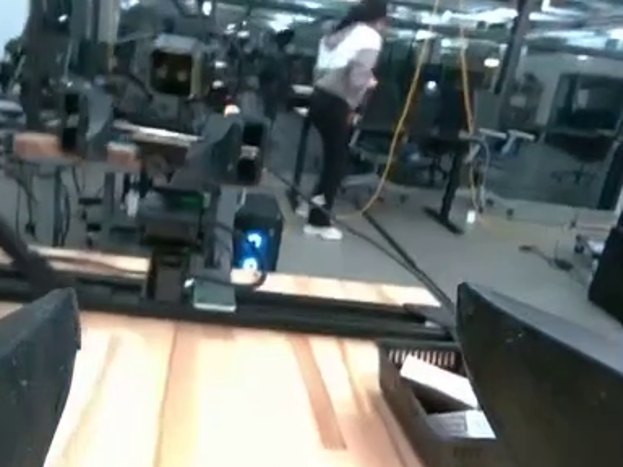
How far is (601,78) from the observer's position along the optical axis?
4.848 m

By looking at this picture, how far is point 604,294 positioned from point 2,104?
331.5 cm

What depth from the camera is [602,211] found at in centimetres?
517.9

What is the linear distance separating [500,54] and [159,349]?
481.0 cm

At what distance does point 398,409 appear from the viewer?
526mm

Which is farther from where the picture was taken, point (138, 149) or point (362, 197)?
point (362, 197)

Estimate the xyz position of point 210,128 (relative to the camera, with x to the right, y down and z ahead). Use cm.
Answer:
(-8.4, -8.6, 42.4)

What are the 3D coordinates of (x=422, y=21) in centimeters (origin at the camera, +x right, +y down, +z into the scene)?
(89.5, -174.9, 450.8)

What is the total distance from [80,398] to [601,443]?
1.533 feet

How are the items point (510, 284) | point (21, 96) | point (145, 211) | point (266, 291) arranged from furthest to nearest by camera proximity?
point (510, 284) → point (21, 96) → point (266, 291) → point (145, 211)

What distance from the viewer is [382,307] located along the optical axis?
0.733 meters

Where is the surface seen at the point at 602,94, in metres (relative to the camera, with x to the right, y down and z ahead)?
(2.444, -1.186, 4.888)

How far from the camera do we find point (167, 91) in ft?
1.457

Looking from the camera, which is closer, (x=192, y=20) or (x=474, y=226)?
(x=192, y=20)

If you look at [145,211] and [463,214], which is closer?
[145,211]

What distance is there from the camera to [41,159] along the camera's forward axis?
5.001 feet

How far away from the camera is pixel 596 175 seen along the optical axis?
16.720ft

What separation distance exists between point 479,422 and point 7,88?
1.851m

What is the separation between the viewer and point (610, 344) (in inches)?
3.32

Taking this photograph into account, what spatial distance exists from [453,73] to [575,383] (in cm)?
492.6

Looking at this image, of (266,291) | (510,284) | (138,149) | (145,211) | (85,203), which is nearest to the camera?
(138,149)

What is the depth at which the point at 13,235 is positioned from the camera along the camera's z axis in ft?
1.854

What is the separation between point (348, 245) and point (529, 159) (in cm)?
233.6
